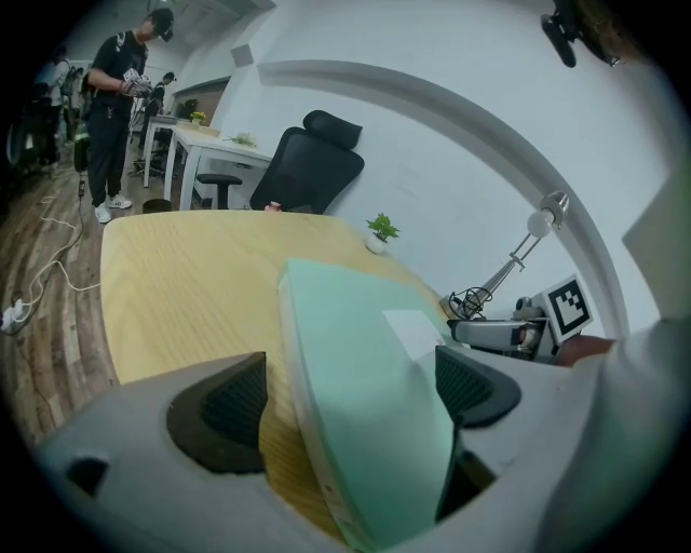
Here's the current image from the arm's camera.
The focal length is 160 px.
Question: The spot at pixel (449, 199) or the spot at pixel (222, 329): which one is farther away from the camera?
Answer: the spot at pixel (449, 199)

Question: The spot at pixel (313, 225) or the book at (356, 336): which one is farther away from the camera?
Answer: the spot at pixel (313, 225)

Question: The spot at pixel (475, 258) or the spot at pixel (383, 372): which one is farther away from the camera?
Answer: the spot at pixel (475, 258)

